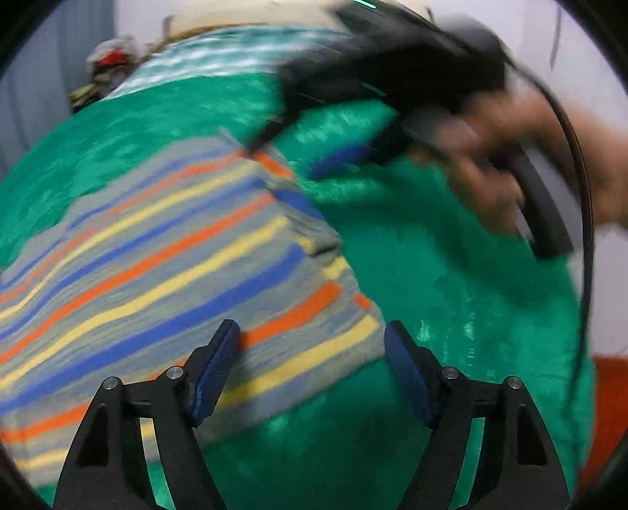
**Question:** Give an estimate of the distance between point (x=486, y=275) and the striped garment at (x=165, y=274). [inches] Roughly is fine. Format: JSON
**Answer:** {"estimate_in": 9}

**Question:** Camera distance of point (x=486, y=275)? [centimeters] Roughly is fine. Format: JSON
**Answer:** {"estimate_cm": 16}

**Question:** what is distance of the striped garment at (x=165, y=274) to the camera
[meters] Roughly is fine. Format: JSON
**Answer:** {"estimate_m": 0.13}

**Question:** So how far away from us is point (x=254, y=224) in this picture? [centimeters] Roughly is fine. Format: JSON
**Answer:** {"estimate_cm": 16}

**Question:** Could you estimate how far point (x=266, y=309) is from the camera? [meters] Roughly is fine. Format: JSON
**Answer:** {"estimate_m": 0.12}

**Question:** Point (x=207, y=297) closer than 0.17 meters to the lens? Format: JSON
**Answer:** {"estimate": true}

